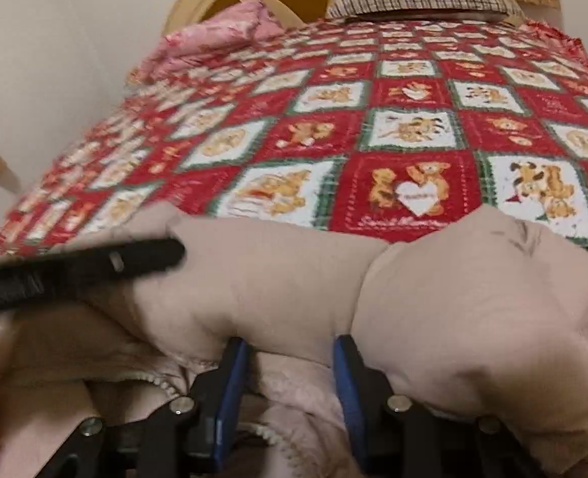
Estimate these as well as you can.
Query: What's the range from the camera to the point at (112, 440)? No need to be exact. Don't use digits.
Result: sixty-two millimetres
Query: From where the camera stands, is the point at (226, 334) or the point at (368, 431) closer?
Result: the point at (368, 431)
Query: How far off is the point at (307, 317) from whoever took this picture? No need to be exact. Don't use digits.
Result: one hundred eighteen millimetres
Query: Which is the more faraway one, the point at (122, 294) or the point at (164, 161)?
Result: the point at (164, 161)
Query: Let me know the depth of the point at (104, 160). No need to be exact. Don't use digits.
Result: four hundred thirty-nine millimetres
